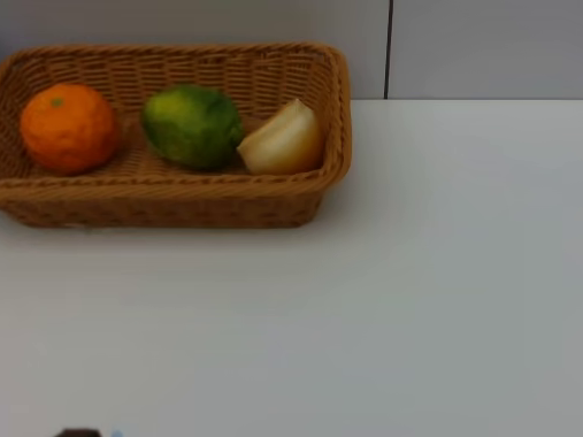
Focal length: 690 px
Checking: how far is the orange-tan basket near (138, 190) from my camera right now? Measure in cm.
Roughly 48.0 cm.

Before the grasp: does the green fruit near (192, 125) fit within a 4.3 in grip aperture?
yes

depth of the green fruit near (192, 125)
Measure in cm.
It's about 53.5 cm away.

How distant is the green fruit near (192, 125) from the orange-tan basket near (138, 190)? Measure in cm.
About 8.3 cm, straight-line.

